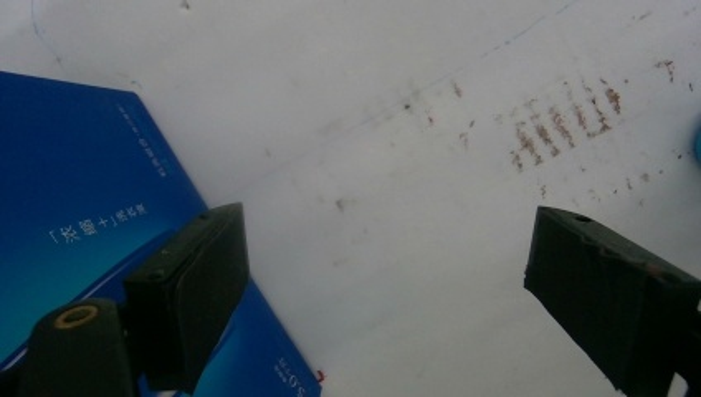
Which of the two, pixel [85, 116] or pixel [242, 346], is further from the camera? pixel [242, 346]
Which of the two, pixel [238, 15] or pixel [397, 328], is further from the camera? pixel [397, 328]
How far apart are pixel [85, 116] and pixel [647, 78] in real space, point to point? 314 mm
